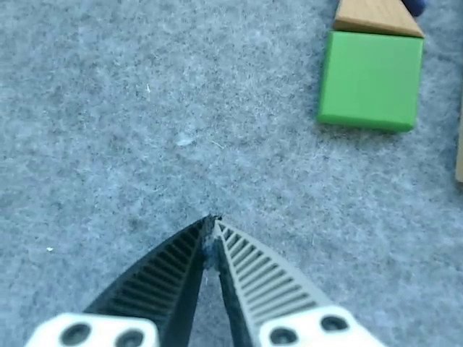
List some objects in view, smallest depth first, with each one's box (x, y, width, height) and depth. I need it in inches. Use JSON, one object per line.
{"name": "green block", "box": [317, 32, 106, 100], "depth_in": 4.8}
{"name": "wooden block", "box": [334, 0, 90, 38], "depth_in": 4.9}

